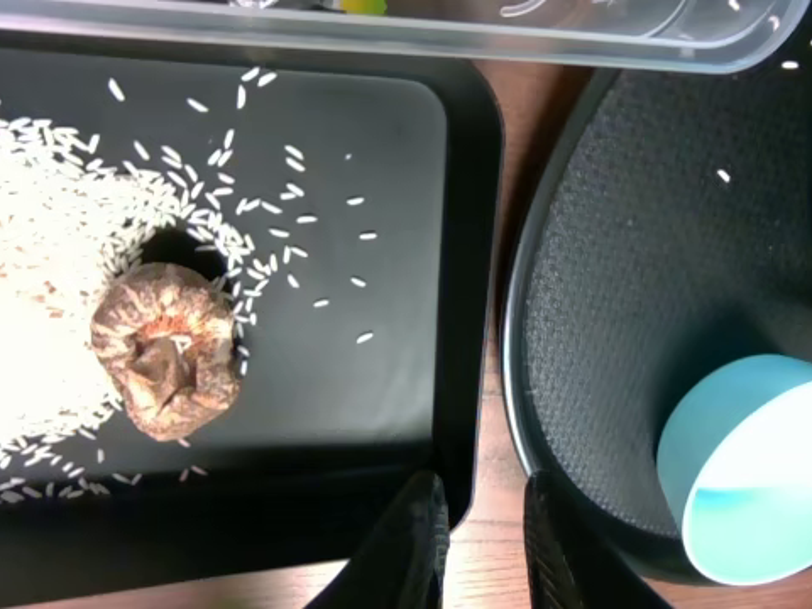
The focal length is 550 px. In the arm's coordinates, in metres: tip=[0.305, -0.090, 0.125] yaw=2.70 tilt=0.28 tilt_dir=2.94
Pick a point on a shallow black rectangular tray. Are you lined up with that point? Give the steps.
Shallow black rectangular tray: pixel (310, 457)
Where the gripper would land: (393, 265)
Offset right in the image ≈ -0.041 m
Offset up in the image ≈ -0.086 m
Image right, in the arm's axes = (cos(yaw), sin(yaw)) = (cos(2.70), sin(2.70)) = (-0.904, 0.427)
Image up, in the arm's axes = (-sin(yaw), cos(yaw)) = (-0.427, -0.904)
Move = offset right * image right + offset up * image up = -0.041 * (-0.904, 0.427) + (-0.086) * (-0.427, -0.904) = (0.074, 0.060) m
Goal = tip + move = (0.305, -0.090) + (0.074, 0.060) = (0.379, -0.030) m
Length of the move = sqrt(0.074^2 + 0.060^2) = 0.095 m
Lined up (within 0.02 m)? 0.095 >= 0.02, so no
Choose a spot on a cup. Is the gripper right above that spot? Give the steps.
Cup: pixel (789, 433)
Where the gripper would land: (393, 265)
Offset right in the image ≈ 0.197 m
Offset up in the image ≈ -0.101 m
Image right, in the arm's axes = (cos(yaw), sin(yaw)) = (cos(2.70), sin(2.70)) = (-0.904, 0.427)
Image up, in the arm's axes = (-sin(yaw), cos(yaw)) = (-0.427, -0.904)
Move = offset right * image right + offset up * image up = 0.197 * (-0.904, 0.427) + (-0.101) * (-0.427, -0.904) = (-0.135, 0.175) m
Goal = tip + move = (0.305, -0.090) + (-0.135, 0.175) = (0.170, 0.085) m
Length of the move = sqrt((-0.135)^2 + 0.175^2) = 0.221 m
Lined up (within 0.02 m)? 0.221 >= 0.02, so no
